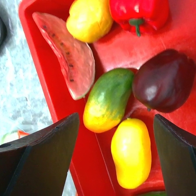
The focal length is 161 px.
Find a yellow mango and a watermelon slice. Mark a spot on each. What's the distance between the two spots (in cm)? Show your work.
Yellow mango: pixel (131, 151), depth ~ 23.8 cm
Watermelon slice: pixel (68, 59), depth ~ 25.8 cm
Gap in the image plane ~ 17.3 cm
Depth gap = 25.8 - 23.8 = 2.0 cm
Total distance = sqrt(gap in the image plane**2 + depth gap**2) = sqrt(17.3**2 + 2.0**2) = 17.4 cm
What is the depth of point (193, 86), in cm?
23.9
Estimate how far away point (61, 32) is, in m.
0.263
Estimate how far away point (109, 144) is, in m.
0.311
